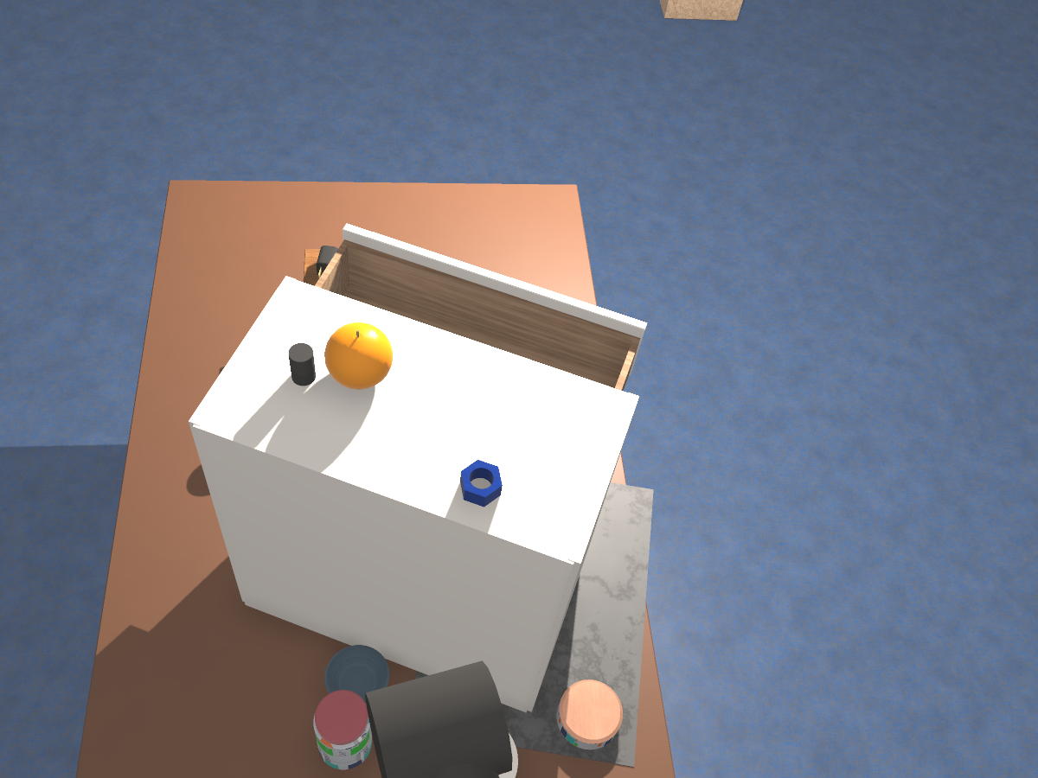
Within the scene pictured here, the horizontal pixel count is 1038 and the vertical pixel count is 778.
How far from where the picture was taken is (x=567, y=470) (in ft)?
3.518

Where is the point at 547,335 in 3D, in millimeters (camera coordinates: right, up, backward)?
(36, 66, -1270)

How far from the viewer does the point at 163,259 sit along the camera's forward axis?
5.824 ft

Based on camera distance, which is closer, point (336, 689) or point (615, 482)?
point (336, 689)

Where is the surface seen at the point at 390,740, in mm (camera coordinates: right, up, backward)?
(-88, -242, -706)

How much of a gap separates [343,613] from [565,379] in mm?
448

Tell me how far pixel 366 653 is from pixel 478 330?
46.6cm

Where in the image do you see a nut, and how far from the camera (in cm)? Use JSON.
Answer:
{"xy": [484, 473], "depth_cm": 104.8}

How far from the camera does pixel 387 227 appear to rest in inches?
73.59

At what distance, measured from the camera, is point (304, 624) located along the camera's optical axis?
1408 millimetres

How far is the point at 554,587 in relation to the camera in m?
1.063

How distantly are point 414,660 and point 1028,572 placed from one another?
1.894m

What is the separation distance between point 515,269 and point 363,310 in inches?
27.73

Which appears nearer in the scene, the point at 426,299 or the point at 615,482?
the point at 426,299

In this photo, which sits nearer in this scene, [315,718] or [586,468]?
[586,468]

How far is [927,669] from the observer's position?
95.58 inches

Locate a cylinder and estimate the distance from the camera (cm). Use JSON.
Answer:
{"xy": [302, 364], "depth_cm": 107.0}

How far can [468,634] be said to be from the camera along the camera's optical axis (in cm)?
123.7

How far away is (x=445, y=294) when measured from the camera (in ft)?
4.185
